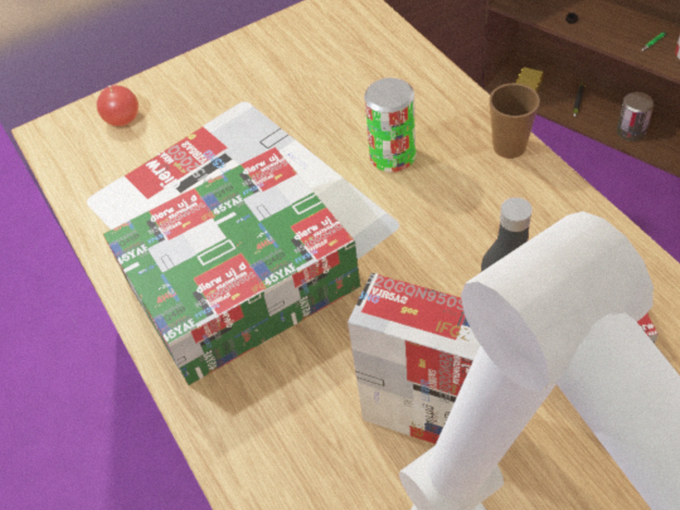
The depth of the cup located at (511, 129) is 111.7 cm.
From the look of it, the box located at (234, 262) is 98.2 cm from the camera.
Seen from the camera, the can located at (391, 124) lies further off than the point at (603, 302) by about 70.9 cm.
The distance between the lens and the point at (261, 215) is 102.1 cm.
The point at (471, 110) sits 123.7 cm from the camera.
Straight-line distance, the can located at (391, 124) to the cup located at (511, 129): 16.4 cm.
Between the point at (1, 140) and the point at (155, 316), the one more in the foreground is the point at (155, 316).
Of the two, the point at (289, 9) and the point at (370, 448), the farther is the point at (289, 9).
